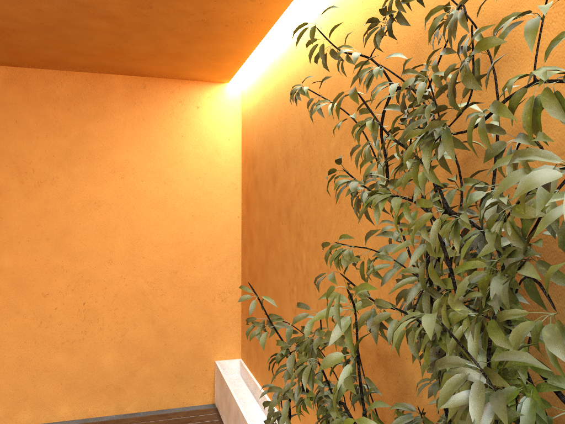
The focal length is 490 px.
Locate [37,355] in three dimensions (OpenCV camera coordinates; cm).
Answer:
(-207, 122, 414)

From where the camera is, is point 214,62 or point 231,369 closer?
point 214,62

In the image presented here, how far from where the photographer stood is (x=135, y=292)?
14.3 feet

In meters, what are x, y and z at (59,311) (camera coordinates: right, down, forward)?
(-1.91, 0.85, 4.18)

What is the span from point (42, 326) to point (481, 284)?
4.07 metres

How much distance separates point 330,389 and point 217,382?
3.21m

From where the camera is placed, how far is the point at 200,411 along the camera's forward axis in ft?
14.4

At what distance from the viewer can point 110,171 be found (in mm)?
4287

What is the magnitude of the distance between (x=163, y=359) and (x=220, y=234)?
1.24m

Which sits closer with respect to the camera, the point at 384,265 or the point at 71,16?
the point at 384,265

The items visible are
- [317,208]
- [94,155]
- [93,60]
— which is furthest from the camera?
[94,155]

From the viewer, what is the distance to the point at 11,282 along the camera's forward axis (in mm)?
4074

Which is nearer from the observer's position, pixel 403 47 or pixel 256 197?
pixel 403 47

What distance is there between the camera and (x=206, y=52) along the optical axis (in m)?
3.67

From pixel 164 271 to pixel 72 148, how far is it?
1330 millimetres

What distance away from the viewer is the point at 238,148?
182 inches

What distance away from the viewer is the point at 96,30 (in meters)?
3.20

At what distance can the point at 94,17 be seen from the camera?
9.78ft

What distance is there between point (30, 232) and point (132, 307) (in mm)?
1067

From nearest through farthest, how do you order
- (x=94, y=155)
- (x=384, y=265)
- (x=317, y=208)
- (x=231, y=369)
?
(x=384, y=265)
(x=317, y=208)
(x=94, y=155)
(x=231, y=369)

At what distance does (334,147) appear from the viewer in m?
2.50

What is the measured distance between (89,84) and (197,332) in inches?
94.7

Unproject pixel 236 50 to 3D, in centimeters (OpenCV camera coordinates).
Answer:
(-34, -119, 361)
